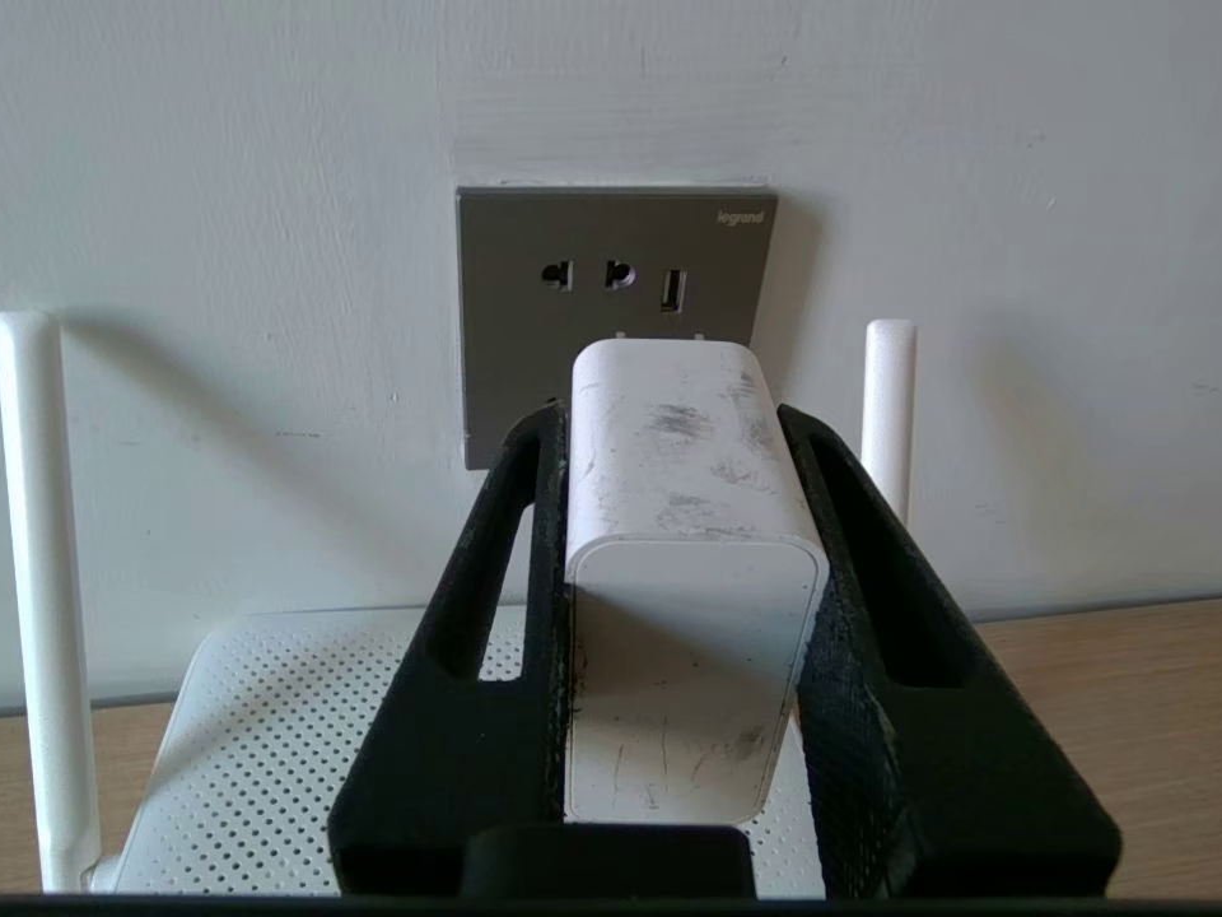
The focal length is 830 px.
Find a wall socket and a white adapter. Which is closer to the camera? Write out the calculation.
Wall socket: pixel (589, 263), depth ≈ 22.4 cm
White adapter: pixel (696, 568), depth ≈ 9.5 cm
Comparison: 9.5 < 22.4
Closer: white adapter
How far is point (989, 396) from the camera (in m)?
0.285
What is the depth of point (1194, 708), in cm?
34.2
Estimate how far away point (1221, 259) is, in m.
0.264
